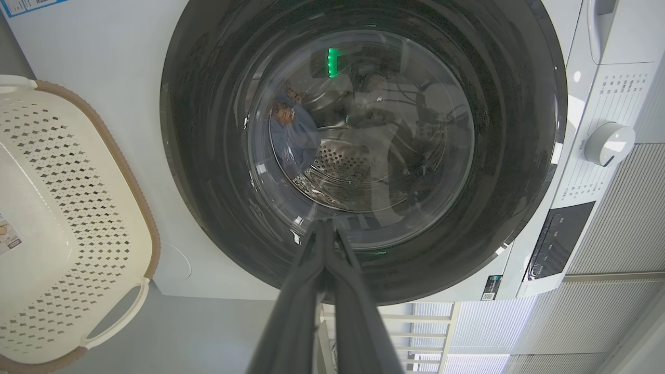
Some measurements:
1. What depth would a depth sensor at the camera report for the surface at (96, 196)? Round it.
About 14 inches.
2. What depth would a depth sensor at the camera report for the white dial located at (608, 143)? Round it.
About 10 inches.
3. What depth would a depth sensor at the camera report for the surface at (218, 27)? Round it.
About 9 inches.
